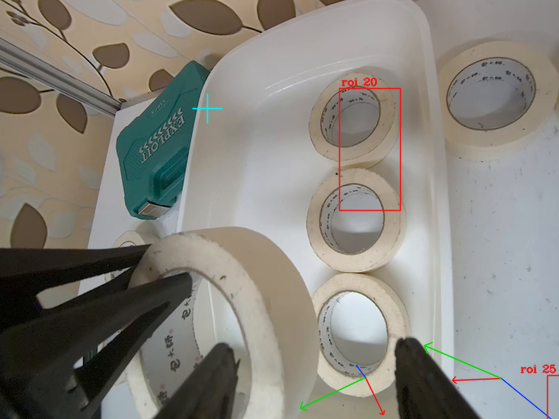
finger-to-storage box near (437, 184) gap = 19.5 centimeters.
